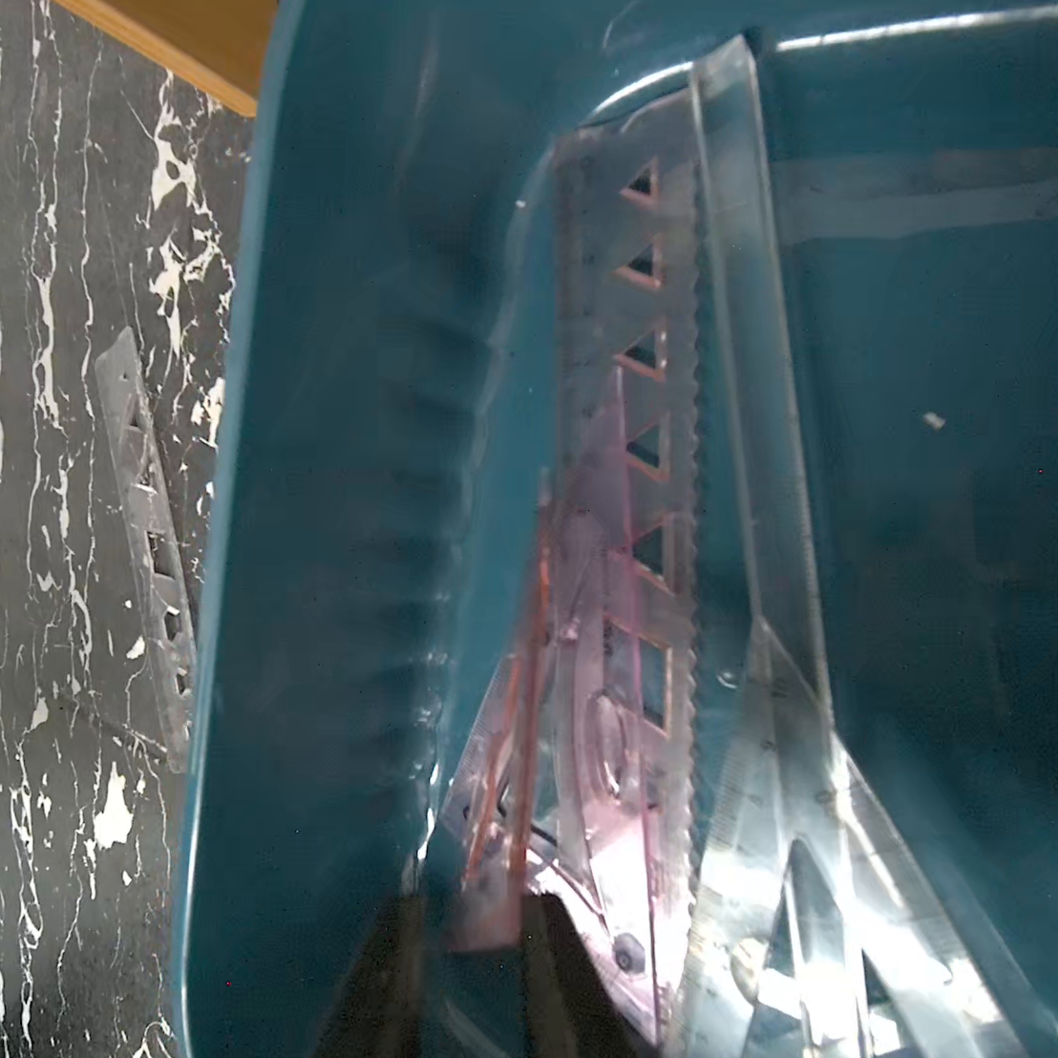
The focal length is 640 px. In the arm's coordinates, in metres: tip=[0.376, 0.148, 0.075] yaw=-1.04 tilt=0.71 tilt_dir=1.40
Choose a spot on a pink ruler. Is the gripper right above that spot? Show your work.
Pink ruler: pixel (515, 775)
Where the gripper would land: (615, 803)
Gap right in the image ≈ -0.025 m
Gap up in the image ≈ 0.001 m
Image right, in the arm's axes = (cos(yaw), sin(yaw)) = (cos(-1.04), sin(-1.04)) = (0.506, -0.862)
Image up, in the arm's axes = (-sin(yaw), cos(yaw)) = (0.862, 0.506)
Move = gap right * image right + gap up * image up = -0.025 * (0.506, -0.862) + 0.001 * (0.862, 0.506) = (-0.012, 0.022) m
Target = tip + move = (0.376, 0.148) + (-0.012, 0.022) = (0.364, 0.170) m
Distance to move = sqrt((-0.012)^2 + 0.022^2) = 0.025 m
Lined up (within 0.02 m)? 0.025 >= 0.02, so no
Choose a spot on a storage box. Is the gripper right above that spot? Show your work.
Storage box: pixel (336, 376)
Where the gripper would land: (615, 803)
Gap right in the image ≈ -0.041 m
Gap up in the image ≈ 0.083 m
Image right, in the arm's axes = (cos(yaw), sin(yaw)) = (cos(-1.04), sin(-1.04)) = (0.506, -0.862)
Image up, in the arm's axes = (-sin(yaw), cos(yaw)) = (0.862, 0.506)
Move = gap right * image right + gap up * image up = -0.041 * (0.506, -0.862) + 0.083 * (0.862, 0.506) = (0.051, 0.077) m
Target = tip + move = (0.376, 0.148) + (0.051, 0.077) = (0.427, 0.225) m
Distance to move = sqrt(0.051^2 + 0.077^2) = 0.092 m
Lined up (within 0.02 m)? 0.092 >= 0.02, so no
